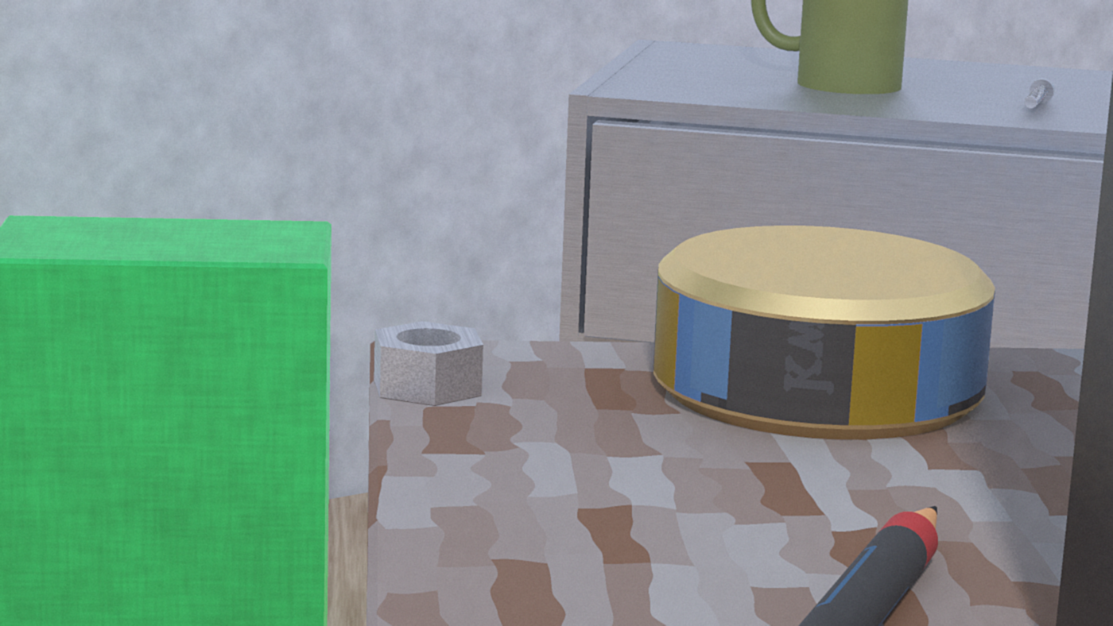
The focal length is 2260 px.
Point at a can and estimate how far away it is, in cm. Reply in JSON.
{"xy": [823, 331], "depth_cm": 53.3}
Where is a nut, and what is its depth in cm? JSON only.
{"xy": [428, 363], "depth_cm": 55.5}
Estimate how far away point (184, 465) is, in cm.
212.3
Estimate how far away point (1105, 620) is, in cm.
38.0
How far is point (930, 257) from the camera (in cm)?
57.9
